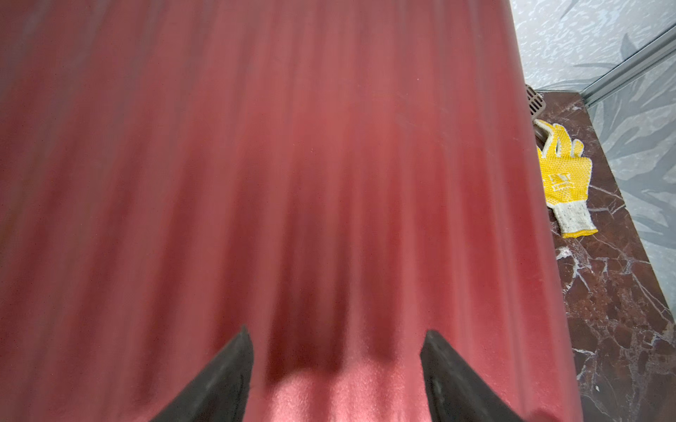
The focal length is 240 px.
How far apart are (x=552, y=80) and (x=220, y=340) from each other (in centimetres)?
76.3

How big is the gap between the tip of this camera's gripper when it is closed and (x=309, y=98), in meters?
0.126

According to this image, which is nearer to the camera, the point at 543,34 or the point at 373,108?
the point at 373,108

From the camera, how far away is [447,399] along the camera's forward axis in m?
0.074

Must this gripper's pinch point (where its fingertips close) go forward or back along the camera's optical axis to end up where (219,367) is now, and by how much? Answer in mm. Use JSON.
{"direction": "back", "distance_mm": 20}

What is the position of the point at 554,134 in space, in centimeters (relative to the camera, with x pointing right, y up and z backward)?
(42.3, 13.8, -46.0)

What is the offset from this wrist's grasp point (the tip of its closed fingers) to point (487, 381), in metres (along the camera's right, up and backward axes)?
(0.086, -0.041, -0.039)

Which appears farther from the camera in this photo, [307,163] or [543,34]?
[543,34]

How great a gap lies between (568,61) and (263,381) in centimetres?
73.3

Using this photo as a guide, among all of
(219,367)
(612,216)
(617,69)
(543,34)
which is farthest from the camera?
(617,69)

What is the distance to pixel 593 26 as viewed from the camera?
0.423 meters

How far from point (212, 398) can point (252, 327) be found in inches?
2.43

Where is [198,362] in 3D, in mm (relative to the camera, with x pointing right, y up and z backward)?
(-72, -74, -122)

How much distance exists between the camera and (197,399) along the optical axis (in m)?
0.064

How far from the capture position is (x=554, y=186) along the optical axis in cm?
45.5

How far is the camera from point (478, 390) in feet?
0.211

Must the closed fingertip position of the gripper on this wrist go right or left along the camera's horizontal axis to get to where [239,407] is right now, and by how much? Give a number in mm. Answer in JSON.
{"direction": "left", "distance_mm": 35}

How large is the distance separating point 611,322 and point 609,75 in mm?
490

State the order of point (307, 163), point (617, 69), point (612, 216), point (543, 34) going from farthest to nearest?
point (617, 69), point (612, 216), point (543, 34), point (307, 163)

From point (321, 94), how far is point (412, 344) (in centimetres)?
14.9

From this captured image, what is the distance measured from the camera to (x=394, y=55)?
159mm

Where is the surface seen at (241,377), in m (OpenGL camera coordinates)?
(-0.034, -0.055, -0.083)

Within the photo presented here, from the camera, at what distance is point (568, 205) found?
0.444 metres

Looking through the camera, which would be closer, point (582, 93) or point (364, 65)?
point (364, 65)

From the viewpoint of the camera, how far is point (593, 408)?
0.361 metres

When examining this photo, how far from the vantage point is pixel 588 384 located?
1.214ft
